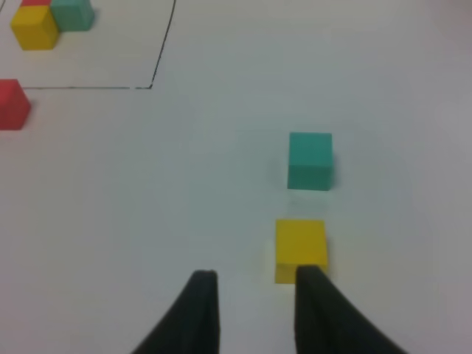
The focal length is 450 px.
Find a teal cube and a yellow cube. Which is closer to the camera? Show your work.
Teal cube: at (310, 161), depth: about 40.9 cm
Yellow cube: at (300, 246), depth: about 36.1 cm
Compare the depths: 36.1 < 40.9
Answer: yellow cube
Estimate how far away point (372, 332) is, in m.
0.085
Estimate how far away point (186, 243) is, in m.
0.401
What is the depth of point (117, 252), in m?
0.399
